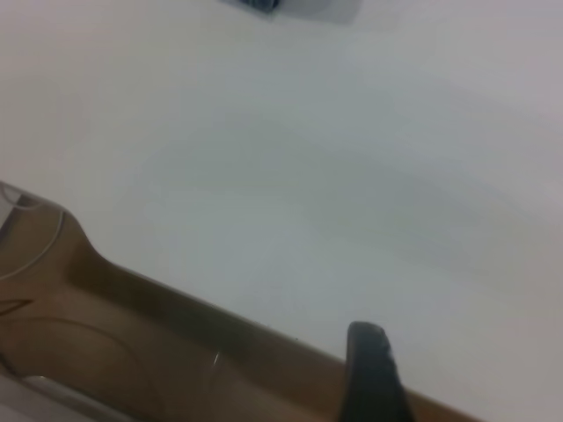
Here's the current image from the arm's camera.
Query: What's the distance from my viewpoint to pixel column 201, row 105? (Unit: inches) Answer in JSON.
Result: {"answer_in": 16.9}
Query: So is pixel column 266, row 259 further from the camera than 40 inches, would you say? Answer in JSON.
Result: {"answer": false}
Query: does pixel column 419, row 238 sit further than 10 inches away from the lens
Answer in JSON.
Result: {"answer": true}
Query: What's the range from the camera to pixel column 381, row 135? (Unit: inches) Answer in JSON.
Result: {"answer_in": 16.3}
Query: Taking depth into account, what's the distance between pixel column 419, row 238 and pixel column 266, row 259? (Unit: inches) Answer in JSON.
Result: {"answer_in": 4.4}
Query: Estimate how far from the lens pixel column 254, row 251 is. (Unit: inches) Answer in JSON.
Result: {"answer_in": 15.5}
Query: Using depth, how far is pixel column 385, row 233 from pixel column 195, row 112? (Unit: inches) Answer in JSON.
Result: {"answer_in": 6.9}
